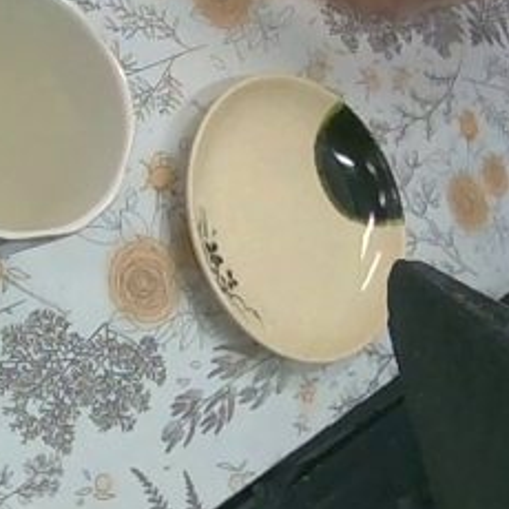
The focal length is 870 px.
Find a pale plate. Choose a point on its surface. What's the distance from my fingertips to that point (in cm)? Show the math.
Where the fingertips would meet: pixel (131, 279), depth ~ 14.9 cm
Pale plate: pixel (297, 266), depth ~ 45.4 cm
Ahead = object depth - fingertip depth = 45.4 - 14.9 = 30.5 cm
Right of the fingertips ~ 8.4 cm
Down from the fingertips ~ 3.0 cm
Straight-line distance = sqrt(ahead**2 + right**2 + down**2) = sqrt(30.5**2 + 8.4**2 + 3.0**2) = 31.8 cm
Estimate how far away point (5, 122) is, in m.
0.308
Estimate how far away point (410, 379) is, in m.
0.139
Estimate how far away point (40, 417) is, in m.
0.359
